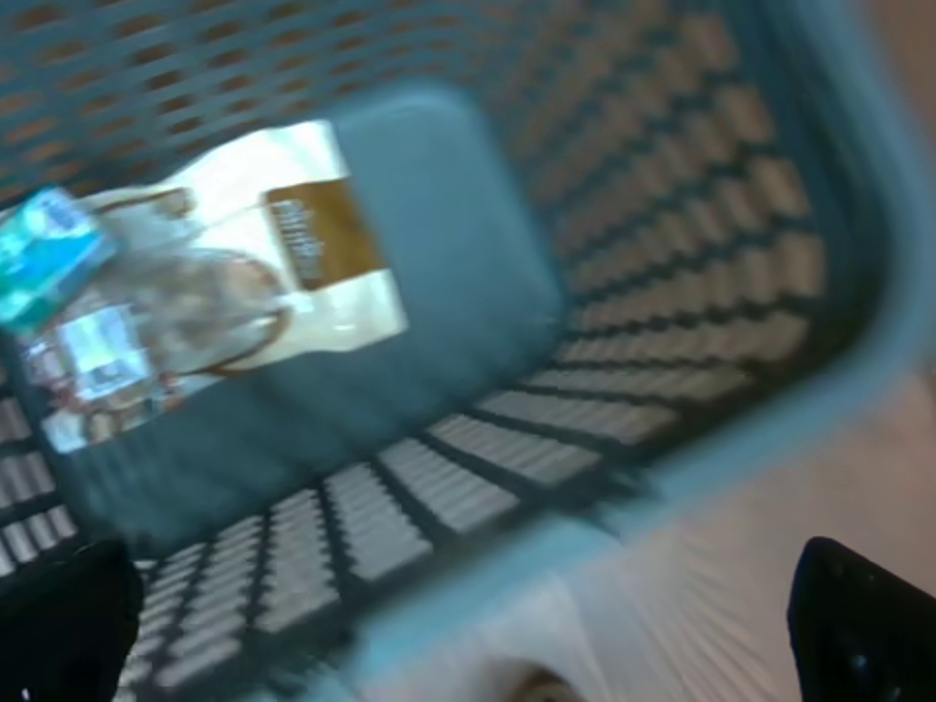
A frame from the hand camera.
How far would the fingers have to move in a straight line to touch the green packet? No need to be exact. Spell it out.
Thirty-five centimetres
